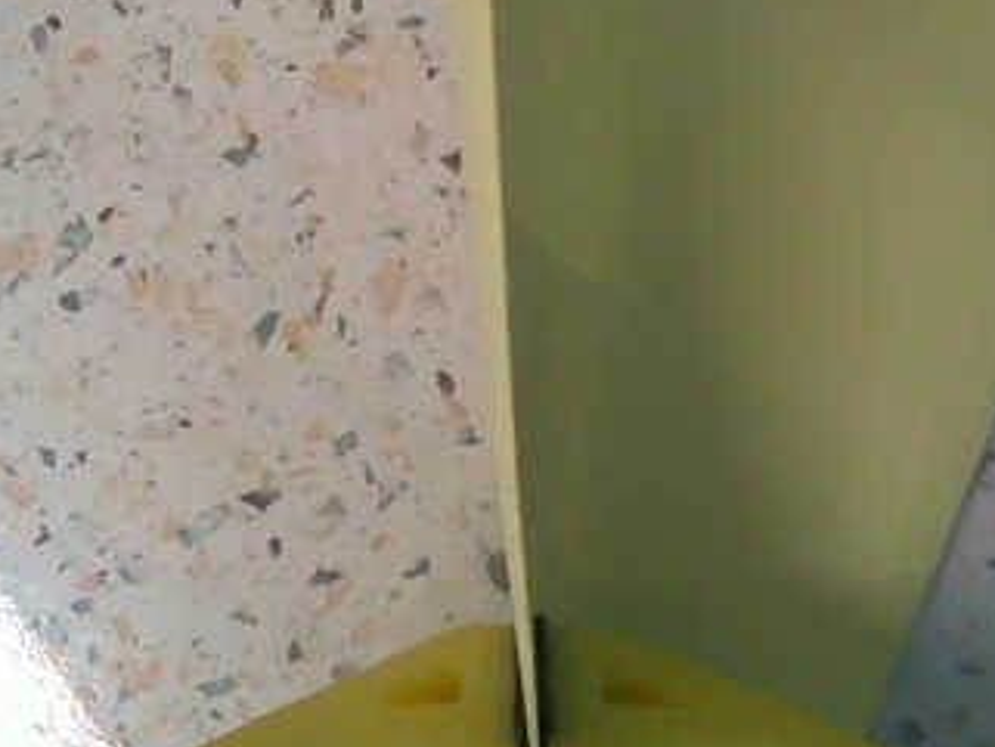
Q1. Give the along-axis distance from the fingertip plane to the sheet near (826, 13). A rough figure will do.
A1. The axial distance from the jaws to the sheet near (826, 13) is 0.04 m.

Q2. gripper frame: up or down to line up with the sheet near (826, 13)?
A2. To aim directly at the sheet near (826, 13), the end effector must shift, in its own frame, up.

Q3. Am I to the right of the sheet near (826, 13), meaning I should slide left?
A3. no

